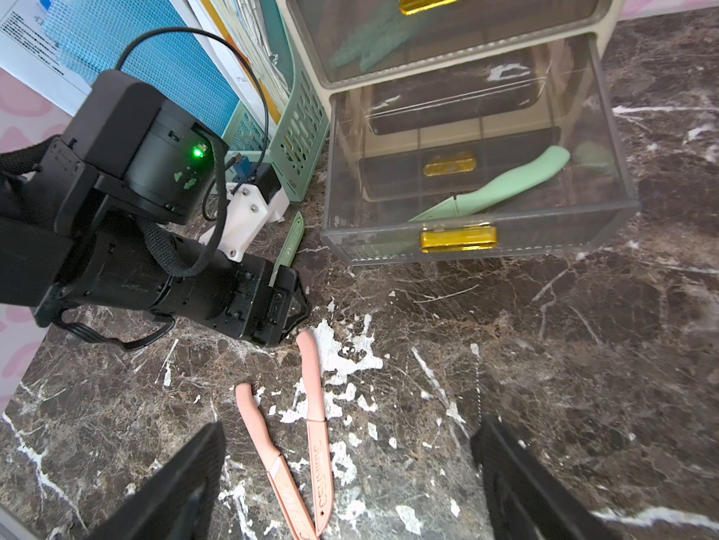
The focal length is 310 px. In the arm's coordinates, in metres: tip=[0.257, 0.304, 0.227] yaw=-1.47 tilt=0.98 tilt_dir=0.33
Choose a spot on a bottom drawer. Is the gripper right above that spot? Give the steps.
Bottom drawer: pixel (568, 233)
Going straight down, the gripper lands at: (428, 440)
Offset right in the picture ≈ 0.114 m
Offset up in the picture ≈ 0.111 m
Picture right, in the arm's axes = (cos(yaw), sin(yaw)) = (cos(-1.47), sin(-1.47)) = (0.101, -0.995)
Picture up, in the arm's axes = (-sin(yaw), cos(yaw)) = (0.995, 0.101)
Move = offset right · picture right + offset up · picture up = 0.114 · (0.101, -0.995) + 0.111 · (0.995, 0.101) = (0.122, -0.102) m
Goal = tip + move = (0.257, 0.304) + (0.122, -0.102) = (0.379, 0.202) m
Length of the move = √(0.122² + (-0.102)²) = 0.159 m
Lined up (within 0.02 m)? 0.159 ≥ 0.02, so no
